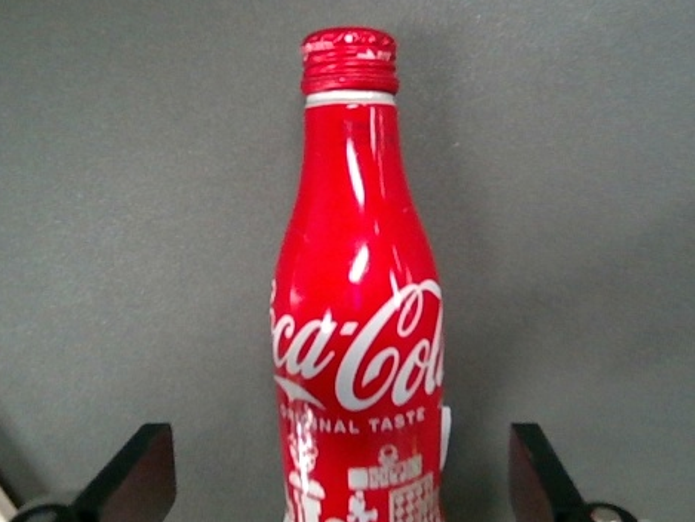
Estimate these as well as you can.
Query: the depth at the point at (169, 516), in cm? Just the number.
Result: 22.0
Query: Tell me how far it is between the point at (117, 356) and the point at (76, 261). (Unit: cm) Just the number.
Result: 3.8
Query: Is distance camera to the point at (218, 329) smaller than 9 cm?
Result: no
